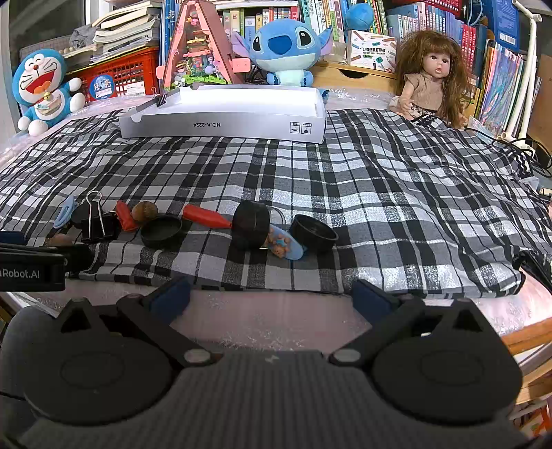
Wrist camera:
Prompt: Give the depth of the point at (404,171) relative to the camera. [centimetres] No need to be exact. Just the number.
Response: 26

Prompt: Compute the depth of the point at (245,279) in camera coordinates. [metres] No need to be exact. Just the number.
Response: 0.15

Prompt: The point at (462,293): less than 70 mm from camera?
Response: No.

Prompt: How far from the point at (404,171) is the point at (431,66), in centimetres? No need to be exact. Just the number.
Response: 34

